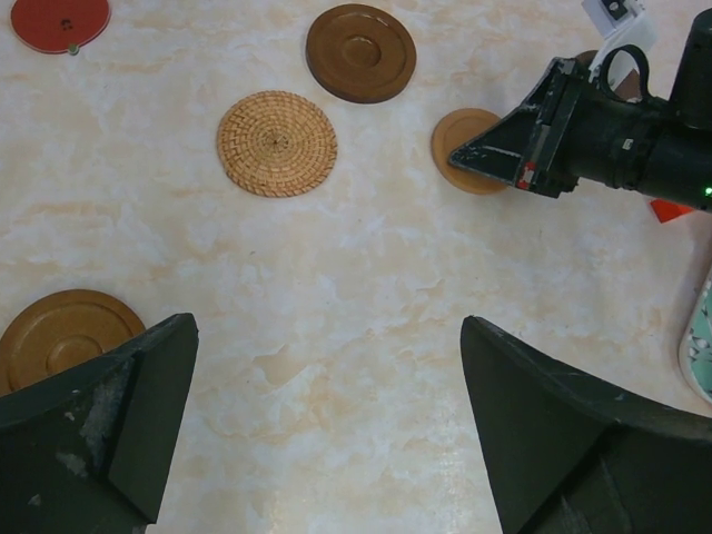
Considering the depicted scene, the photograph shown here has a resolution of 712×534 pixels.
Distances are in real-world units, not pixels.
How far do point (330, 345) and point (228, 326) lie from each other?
0.08m

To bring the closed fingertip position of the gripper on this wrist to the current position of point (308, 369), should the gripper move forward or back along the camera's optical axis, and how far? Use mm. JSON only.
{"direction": "forward", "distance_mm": 235}

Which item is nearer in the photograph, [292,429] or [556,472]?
[556,472]

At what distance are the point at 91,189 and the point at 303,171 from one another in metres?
0.18

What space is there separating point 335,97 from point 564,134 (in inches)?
8.31

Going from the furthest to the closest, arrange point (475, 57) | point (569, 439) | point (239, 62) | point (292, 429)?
point (475, 57)
point (239, 62)
point (292, 429)
point (569, 439)

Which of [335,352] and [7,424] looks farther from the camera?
[335,352]

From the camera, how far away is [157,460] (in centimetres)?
11.3

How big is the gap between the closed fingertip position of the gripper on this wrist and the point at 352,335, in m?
0.25

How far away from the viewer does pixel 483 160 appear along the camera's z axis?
1.350 feet

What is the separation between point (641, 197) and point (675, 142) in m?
0.19

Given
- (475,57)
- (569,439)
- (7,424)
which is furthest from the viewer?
(475,57)

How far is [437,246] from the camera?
438mm

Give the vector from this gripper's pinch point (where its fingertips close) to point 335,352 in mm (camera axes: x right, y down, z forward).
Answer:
(-8, 50, 244)

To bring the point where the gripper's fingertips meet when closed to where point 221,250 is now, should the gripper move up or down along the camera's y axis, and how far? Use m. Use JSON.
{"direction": "up", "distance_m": 0.033}

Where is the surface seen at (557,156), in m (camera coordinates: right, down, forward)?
(0.148, -0.081, 0.363)

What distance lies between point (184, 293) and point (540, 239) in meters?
0.32

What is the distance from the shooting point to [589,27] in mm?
552

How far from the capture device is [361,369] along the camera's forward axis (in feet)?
1.29

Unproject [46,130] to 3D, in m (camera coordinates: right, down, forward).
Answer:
(-0.267, -0.117, 0.394)

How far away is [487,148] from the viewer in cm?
40.4

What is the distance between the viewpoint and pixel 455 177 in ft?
1.49

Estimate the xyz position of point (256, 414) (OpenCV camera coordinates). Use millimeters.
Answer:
(-78, 114, 367)

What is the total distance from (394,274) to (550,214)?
0.17m

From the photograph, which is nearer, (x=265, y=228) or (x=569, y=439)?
(x=569, y=439)

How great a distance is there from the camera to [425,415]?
1.291 feet

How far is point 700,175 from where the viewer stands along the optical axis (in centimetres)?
31.5
